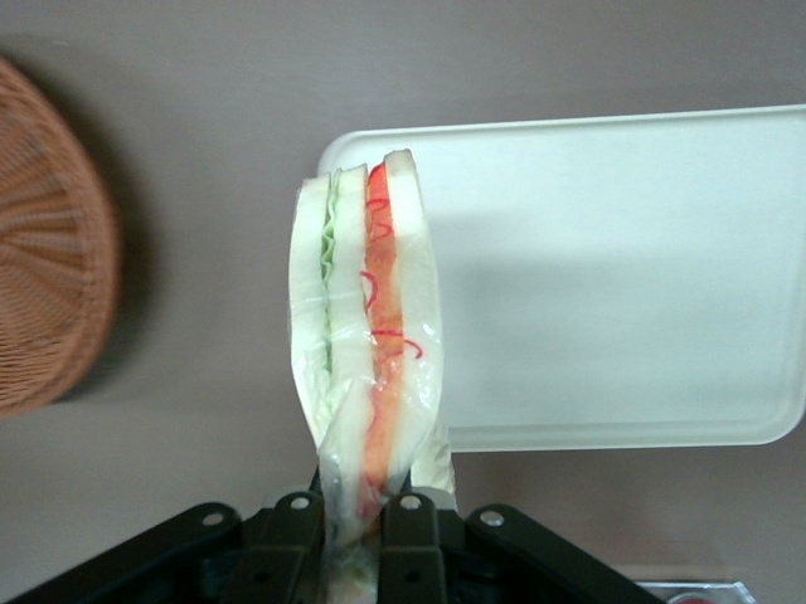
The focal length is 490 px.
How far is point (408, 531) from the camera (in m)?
0.106
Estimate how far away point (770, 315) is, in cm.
38.2
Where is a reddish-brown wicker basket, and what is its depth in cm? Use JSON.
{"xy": [44, 252], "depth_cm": 38.4}
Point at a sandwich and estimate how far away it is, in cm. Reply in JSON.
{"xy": [370, 341], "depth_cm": 14.6}
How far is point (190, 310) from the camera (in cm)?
40.6
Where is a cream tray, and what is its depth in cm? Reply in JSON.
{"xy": [605, 276], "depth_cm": 38.0}
